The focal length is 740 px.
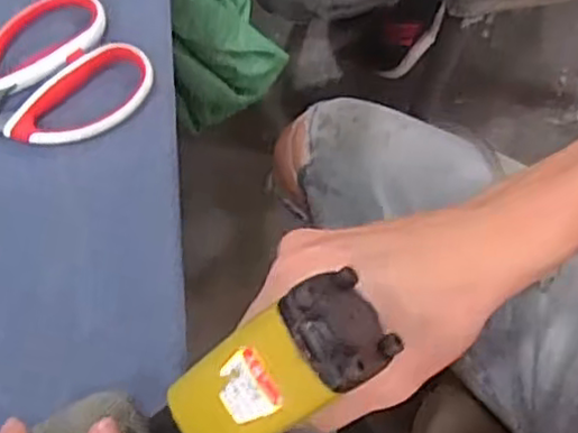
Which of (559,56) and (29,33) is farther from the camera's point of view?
(559,56)

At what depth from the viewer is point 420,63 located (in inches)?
54.49

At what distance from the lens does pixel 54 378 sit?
38.0 centimetres

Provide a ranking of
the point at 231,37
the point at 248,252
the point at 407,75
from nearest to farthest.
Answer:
1. the point at 231,37
2. the point at 248,252
3. the point at 407,75

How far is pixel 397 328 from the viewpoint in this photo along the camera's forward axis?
1.035ft

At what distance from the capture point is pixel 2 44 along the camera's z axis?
46.5 centimetres

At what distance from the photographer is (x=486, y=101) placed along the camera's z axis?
4.675 ft

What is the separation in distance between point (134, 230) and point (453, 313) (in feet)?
0.634

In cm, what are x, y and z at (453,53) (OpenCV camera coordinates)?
(28.1, -27.8, 137.8)

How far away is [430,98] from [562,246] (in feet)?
3.675

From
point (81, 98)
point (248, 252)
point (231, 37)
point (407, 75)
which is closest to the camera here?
point (81, 98)

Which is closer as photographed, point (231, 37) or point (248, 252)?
point (231, 37)

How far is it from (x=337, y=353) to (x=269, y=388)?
0.102 ft

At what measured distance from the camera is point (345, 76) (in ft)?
4.557

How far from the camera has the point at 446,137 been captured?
0.583m

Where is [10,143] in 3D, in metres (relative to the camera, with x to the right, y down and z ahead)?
(-0.167, -0.044, 0.438)

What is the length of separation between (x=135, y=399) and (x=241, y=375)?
11.3cm

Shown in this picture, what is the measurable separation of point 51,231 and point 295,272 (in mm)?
164

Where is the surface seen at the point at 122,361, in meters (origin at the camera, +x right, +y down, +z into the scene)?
(-0.089, 0.078, 0.387)

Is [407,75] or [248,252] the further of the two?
[407,75]

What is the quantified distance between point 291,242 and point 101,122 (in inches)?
6.40

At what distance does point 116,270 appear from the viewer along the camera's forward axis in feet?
1.355

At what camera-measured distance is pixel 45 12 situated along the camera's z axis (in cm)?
47.8
